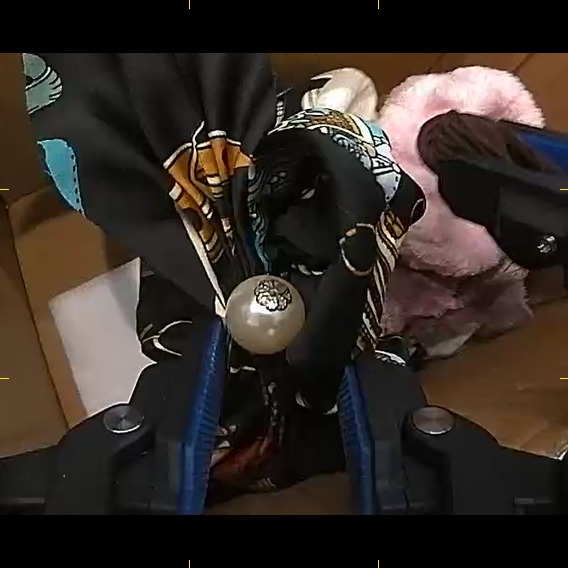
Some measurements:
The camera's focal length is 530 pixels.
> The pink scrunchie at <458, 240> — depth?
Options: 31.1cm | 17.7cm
17.7cm
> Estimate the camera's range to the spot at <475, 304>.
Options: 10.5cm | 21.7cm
21.7cm
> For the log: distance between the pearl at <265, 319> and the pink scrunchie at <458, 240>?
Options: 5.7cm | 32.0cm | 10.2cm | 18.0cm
10.2cm
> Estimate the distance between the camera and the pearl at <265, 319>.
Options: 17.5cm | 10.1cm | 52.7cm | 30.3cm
10.1cm
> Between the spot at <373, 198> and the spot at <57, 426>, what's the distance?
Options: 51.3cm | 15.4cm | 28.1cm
15.4cm
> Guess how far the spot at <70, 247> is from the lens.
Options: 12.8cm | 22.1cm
22.1cm
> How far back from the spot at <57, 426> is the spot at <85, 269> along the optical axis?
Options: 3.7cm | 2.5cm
3.7cm
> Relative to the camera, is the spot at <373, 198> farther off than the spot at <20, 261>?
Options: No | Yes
No
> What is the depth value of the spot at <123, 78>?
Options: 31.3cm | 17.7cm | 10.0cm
10.0cm
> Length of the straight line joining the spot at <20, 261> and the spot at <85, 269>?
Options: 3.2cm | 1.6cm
3.2cm
